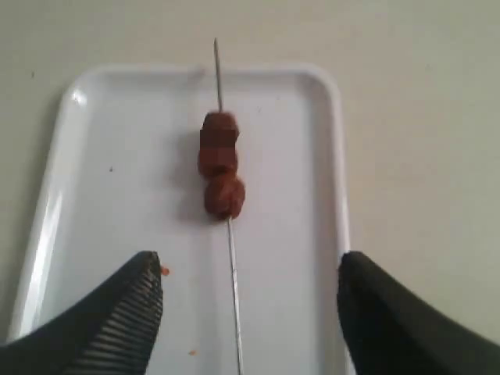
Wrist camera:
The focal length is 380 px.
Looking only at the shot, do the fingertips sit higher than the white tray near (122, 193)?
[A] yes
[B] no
[B] no
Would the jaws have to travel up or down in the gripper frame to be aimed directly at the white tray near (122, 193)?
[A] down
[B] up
[A] down
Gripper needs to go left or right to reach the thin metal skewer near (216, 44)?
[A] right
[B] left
[B] left
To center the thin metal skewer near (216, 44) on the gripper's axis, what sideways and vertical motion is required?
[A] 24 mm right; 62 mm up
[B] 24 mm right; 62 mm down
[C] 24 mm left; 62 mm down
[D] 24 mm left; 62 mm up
[D] 24 mm left; 62 mm up
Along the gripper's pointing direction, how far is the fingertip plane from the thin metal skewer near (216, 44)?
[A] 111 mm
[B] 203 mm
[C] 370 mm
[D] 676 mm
[B] 203 mm
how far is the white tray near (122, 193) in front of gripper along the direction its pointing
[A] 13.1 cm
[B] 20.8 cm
[A] 13.1 cm
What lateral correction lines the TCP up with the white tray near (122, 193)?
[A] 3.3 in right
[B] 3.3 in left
[B] 3.3 in left
